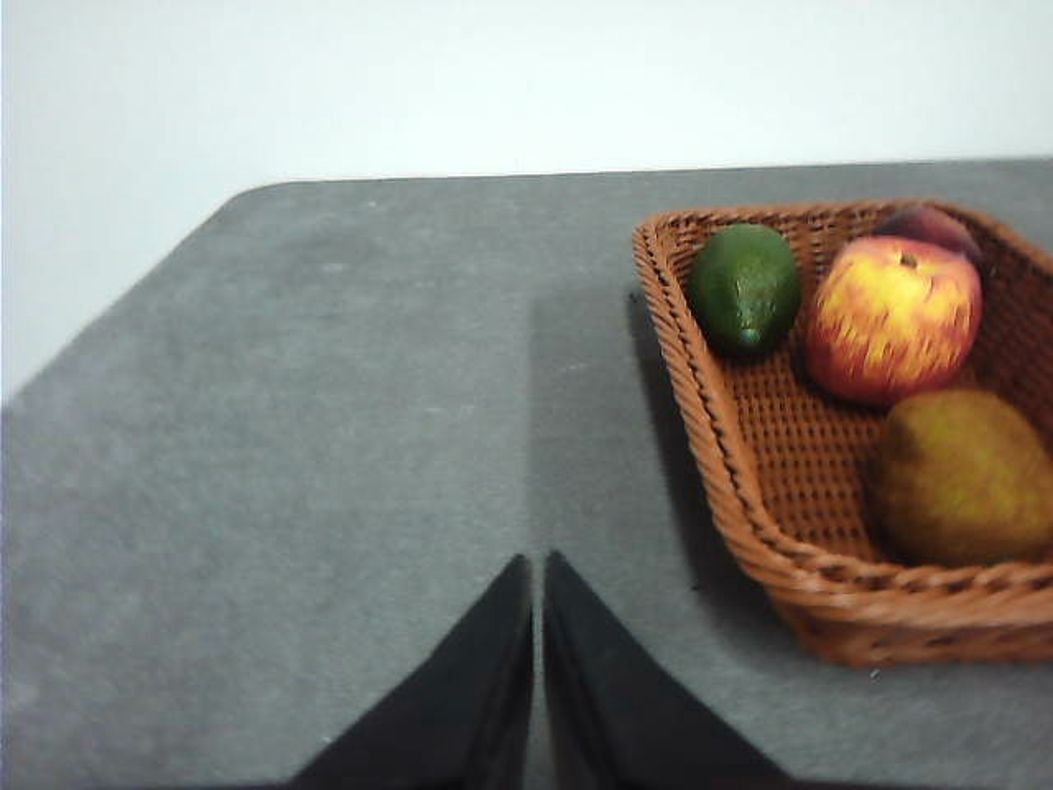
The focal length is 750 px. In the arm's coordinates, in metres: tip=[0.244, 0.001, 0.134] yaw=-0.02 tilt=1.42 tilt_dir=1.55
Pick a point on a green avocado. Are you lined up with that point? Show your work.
Green avocado: at (744, 288)
Spot straight below the gripper: below the image
Error right in the image ~ 0.096 m
Error up in the image ~ 0.244 m
Image right, in the arm's axes = (cos(yaw), sin(yaw)) = (cos(-0.02), sin(-0.02)) = (1.000, -0.020)
Image up, in the arm's axes = (-sin(yaw), cos(yaw)) = (0.020, 1.000)
Move = error right * image right + error up * image up = 0.096 * (1.000, -0.020) + 0.244 * (0.020, 1.000) = (0.101, 0.242) m
New position = tip + move = (0.244, 0.001) + (0.101, 0.242) = (0.345, 0.243) m
Distance to move = sqrt(0.101**2 + 0.242**2) = 0.262 m
Lined up (within 0.02 m)? 0.262 >= 0.02, so no
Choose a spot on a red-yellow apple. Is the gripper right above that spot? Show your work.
Red-yellow apple: at (892, 318)
Spot straight below the gripper: below the image
Error right in the image ~ 0.142 m
Error up in the image ~ 0.191 m
Image right, in the arm's axes = (cos(yaw), sin(yaw)) = (cos(-0.02), sin(-0.02)) = (1.000, -0.020)
Image up, in the arm's axes = (-sin(yaw), cos(yaw)) = (0.020, 1.000)
Move = error right * image right + error up * image up = 0.142 * (1.000, -0.020) + 0.191 * (0.020, 1.000) = (0.146, 0.188) m
New position = tip + move = (0.244, 0.001) + (0.146, 0.188) = (0.390, 0.189) m
Distance to move = sqrt(0.146**2 + 0.188**2) = 0.238 m
Lined up (within 0.02 m)? 0.238 >= 0.02, so no
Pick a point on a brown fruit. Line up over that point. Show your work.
Brown fruit: at (963, 478)
Spot straight below the gripper: below the image
Error right in the image ~ 0.133 m
Error up in the image ~ 0.104 m
Image right, in the arm's axes = (cos(yaw), sin(yaw)) = (cos(-0.02), sin(-0.02)) = (1.000, -0.020)
Image up, in the arm's axes = (-sin(yaw), cos(yaw)) = (0.020, 1.000)
Move = error right * image right + error up * image up = 0.133 * (1.000, -0.020) + 0.104 * (0.020, 1.000) = (0.135, 0.101) m
New position = tip + move = (0.244, 0.001) + (0.135, 0.101) = (0.379, 0.102) m
Distance to move = sqrt(0.135**2 + 0.101**2) = 0.169 m
Lined up before the move (within 0.02 m)? 0.169 >= 0.02, so no
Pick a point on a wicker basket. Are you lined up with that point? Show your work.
Wicker basket: at (749, 496)
Spot straight below the gripper: below the image
Error right in the image ~ 0.060 m
Error up in the image ~ 0.088 m
Image right, in the arm's axes = (cos(yaw), sin(yaw)) = (cos(-0.02), sin(-0.02)) = (1.000, -0.020)
Image up, in the arm's axes = (-sin(yaw), cos(yaw)) = (0.020, 1.000)
Move = error right * image right + error up * image up = 0.060 * (1.000, -0.020) + 0.088 * (0.020, 1.000) = (0.062, 0.087) m
New position = tip + move = (0.244, 0.001) + (0.062, 0.087) = (0.306, 0.088) m
Distance to move = sqrt(0.062**2 + 0.087**2) = 0.107 m
Lined up (within 0.02 m)? 0.107 >= 0.02, so no
